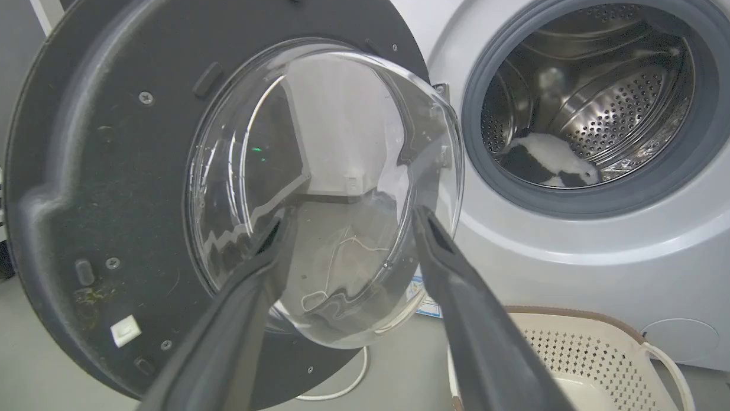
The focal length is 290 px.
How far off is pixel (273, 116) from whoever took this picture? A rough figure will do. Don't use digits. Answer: twenty-two centimetres
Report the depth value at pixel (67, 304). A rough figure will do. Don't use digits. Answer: sixteen centimetres
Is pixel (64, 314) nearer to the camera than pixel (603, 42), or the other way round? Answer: pixel (64, 314)
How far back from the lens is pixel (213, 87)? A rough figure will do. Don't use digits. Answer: twenty centimetres
